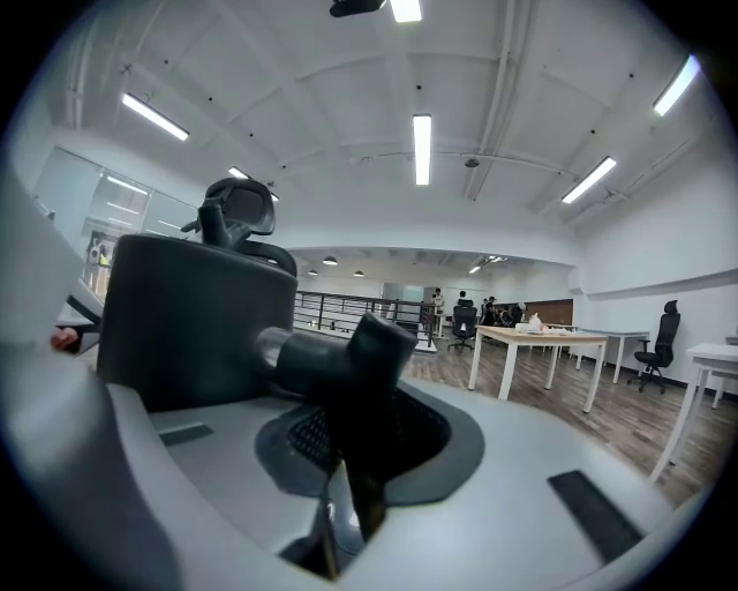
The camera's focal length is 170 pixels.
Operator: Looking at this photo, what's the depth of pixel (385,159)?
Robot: Around 3115 mm.
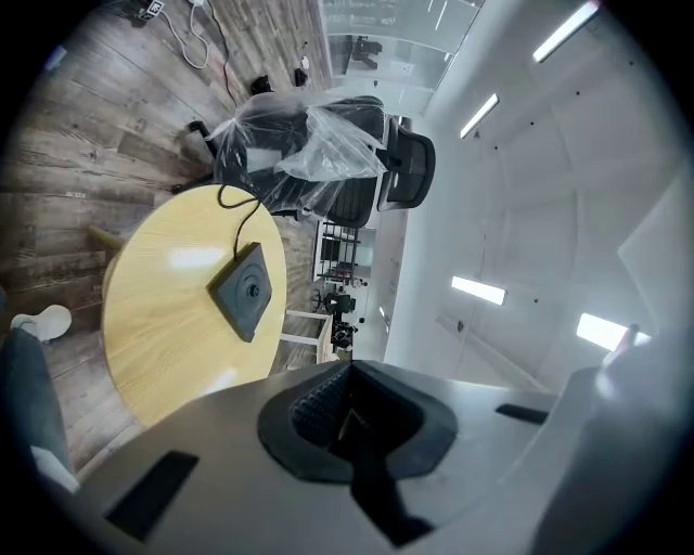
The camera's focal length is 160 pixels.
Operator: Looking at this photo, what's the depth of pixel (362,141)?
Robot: Around 449 mm.
